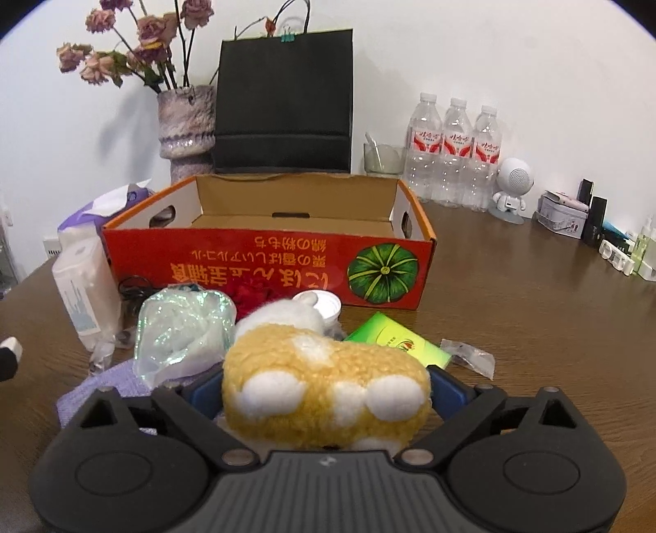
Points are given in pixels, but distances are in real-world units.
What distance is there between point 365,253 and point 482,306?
0.468 feet

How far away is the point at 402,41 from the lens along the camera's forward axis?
1.431 ft

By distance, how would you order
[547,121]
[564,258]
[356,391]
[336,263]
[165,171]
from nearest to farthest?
[356,391]
[336,263]
[564,258]
[547,121]
[165,171]

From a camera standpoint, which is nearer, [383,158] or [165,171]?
[383,158]

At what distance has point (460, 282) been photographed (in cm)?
32.4

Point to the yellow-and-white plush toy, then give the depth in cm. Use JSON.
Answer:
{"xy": [328, 396], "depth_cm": 10.6}

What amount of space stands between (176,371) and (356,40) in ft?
2.116

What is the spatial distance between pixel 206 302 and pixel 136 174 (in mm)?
751

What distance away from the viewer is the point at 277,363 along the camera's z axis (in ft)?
0.360

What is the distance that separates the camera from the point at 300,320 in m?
0.156

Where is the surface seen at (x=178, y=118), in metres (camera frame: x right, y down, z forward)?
(-0.294, -0.346, 0.468)

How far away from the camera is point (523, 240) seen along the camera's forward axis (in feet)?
1.503

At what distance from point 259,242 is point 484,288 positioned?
0.810ft

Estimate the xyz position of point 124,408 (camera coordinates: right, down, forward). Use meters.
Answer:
(-0.057, 0.032, 0.067)

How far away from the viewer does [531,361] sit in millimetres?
220

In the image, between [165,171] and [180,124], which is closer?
[180,124]

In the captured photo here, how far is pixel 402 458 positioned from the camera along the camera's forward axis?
0.185 ft

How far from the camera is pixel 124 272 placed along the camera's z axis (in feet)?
0.916
